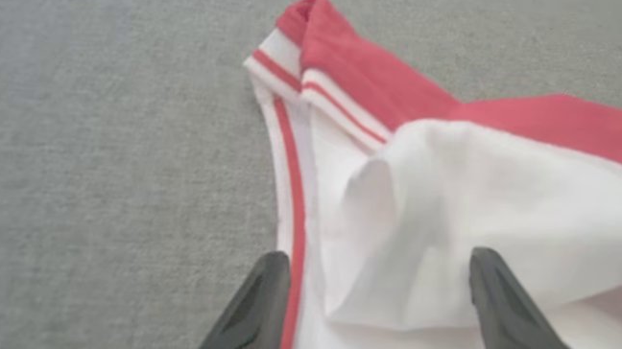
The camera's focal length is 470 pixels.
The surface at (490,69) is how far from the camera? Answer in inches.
Looks like 8.0 inches.
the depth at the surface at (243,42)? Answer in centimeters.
19.7 centimeters.
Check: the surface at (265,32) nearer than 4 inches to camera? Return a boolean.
False
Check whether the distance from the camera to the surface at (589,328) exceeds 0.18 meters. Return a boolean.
False
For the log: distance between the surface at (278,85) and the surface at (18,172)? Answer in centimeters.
Around 7.9 centimeters, point to point.
